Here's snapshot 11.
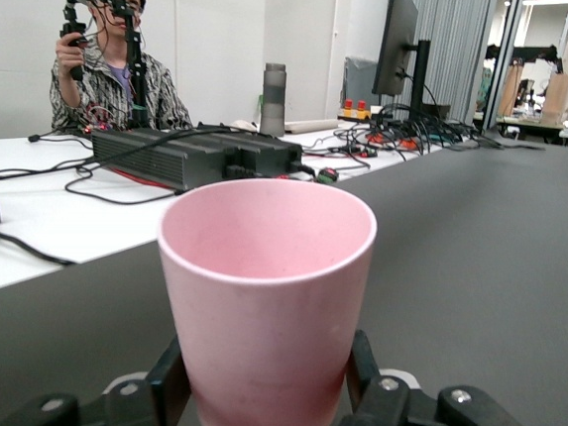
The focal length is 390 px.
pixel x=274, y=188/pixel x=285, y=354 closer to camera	Pixel x=285, y=354
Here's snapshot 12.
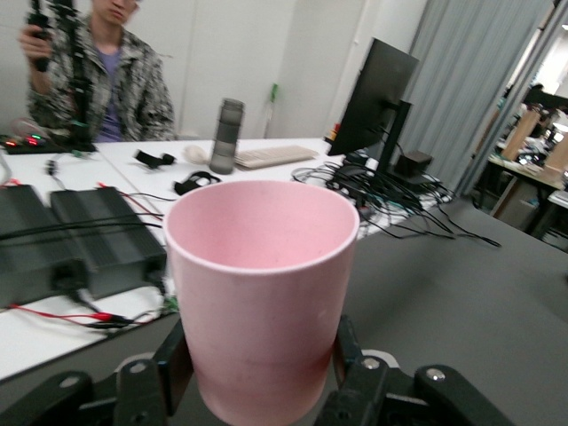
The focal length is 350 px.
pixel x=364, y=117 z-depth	102 cm
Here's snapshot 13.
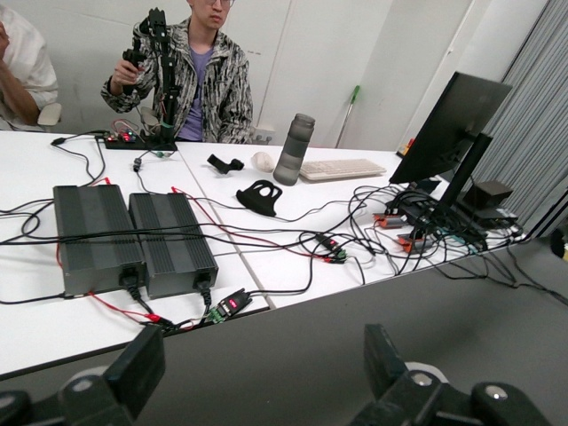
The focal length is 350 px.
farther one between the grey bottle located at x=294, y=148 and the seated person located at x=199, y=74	The seated person
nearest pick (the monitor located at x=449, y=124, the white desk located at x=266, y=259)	The white desk
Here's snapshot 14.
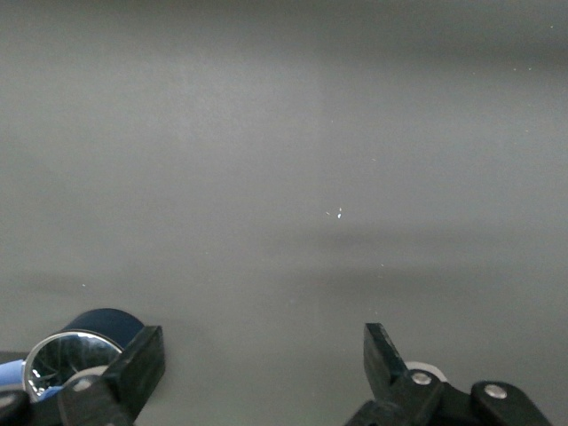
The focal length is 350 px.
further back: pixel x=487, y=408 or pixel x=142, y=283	Pixel x=142, y=283
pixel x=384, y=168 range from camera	54 cm
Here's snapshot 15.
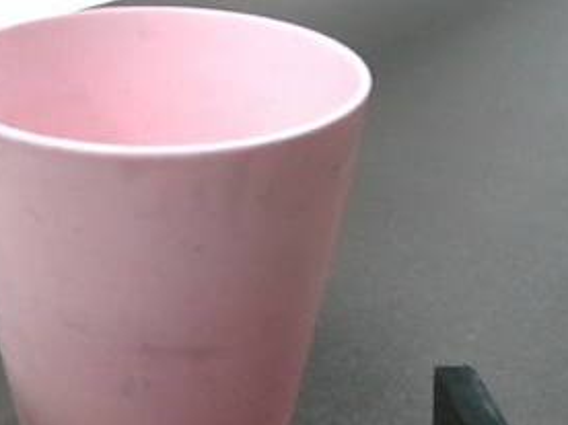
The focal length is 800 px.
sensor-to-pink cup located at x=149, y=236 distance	12 cm
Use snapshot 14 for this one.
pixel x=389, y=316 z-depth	59 cm
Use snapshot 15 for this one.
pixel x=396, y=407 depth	19 cm
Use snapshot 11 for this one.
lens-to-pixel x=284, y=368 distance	10 cm
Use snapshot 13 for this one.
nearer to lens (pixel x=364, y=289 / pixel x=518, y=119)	Pixel x=364, y=289
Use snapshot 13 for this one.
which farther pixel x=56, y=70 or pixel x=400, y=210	Pixel x=56, y=70
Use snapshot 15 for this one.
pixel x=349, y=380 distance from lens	20 cm
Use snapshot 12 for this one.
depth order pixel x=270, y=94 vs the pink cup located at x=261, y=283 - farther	Pixel x=270, y=94
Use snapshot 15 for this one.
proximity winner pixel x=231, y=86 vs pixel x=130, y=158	Pixel x=130, y=158
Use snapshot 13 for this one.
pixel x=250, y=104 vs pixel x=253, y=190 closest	Pixel x=253, y=190
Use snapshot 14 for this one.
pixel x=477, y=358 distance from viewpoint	60 cm
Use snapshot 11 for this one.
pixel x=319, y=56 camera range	263 cm
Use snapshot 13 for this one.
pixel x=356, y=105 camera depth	273 cm
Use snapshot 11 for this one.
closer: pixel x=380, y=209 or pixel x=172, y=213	Pixel x=172, y=213
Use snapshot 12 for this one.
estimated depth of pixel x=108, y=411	10 cm
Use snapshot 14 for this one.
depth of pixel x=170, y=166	54 cm
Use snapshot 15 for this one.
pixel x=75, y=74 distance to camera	16 cm
